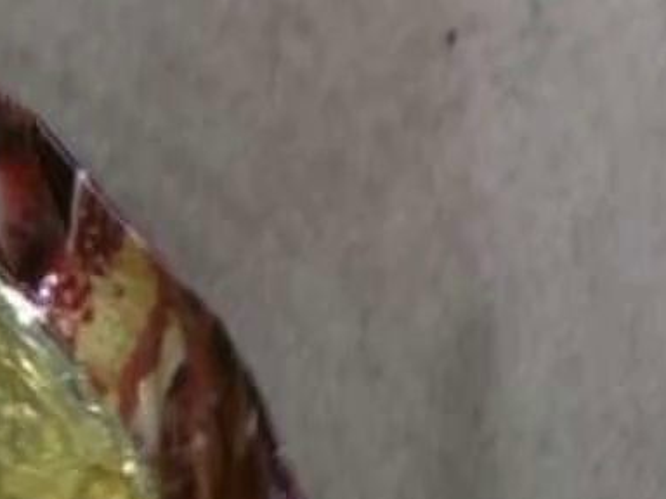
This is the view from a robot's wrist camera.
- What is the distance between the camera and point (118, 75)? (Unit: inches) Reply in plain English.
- From the lens, point (118, 75) is about 5.6 in away.
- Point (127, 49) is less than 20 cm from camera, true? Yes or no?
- yes
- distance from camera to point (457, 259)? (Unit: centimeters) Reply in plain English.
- The distance from the camera to point (457, 259) is 17.5 cm.
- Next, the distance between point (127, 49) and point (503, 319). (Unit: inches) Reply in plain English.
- The vector from point (127, 49) to point (503, 319) has a length of 3.5 in.
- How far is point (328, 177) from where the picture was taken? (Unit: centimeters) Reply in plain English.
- Seen from the camera, point (328, 177) lies at a depth of 16.1 cm.
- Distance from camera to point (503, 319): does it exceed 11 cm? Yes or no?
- yes
